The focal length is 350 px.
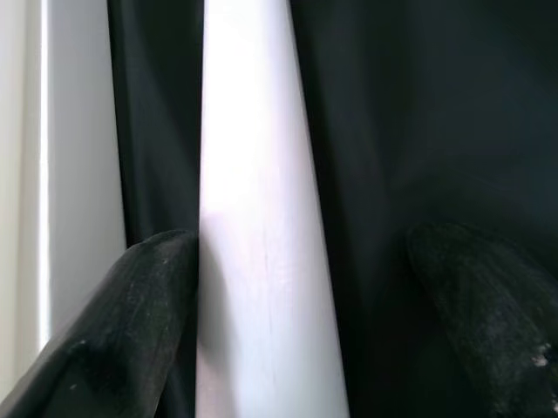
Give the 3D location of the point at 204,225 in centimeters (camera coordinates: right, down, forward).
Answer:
(-2.0, 0.6, 9.7)

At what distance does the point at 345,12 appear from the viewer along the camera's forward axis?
4.89 inches

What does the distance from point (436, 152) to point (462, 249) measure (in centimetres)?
4.1

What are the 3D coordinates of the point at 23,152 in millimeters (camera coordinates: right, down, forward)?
(-75, -15, 102)

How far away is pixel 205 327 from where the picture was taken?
8.7cm

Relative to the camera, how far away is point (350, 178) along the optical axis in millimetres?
111

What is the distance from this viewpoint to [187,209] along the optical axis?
0.397 feet

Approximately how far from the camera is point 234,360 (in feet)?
0.255

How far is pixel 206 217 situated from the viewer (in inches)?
3.82

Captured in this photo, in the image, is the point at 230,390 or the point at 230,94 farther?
the point at 230,94

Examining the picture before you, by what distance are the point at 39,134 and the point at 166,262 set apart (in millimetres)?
63

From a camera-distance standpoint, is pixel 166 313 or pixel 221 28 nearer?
pixel 166 313

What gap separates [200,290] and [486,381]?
6.6cm

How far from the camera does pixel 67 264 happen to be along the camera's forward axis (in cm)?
9.4

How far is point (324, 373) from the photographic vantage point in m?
0.079

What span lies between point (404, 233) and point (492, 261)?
3.7cm

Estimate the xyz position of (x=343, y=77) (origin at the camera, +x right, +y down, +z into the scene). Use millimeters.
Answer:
(22, -44, 120)

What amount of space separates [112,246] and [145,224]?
1.6 cm

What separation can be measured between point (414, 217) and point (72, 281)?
0.097m

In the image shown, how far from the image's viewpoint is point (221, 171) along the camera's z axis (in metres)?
0.097

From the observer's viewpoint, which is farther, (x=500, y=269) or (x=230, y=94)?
(x=230, y=94)
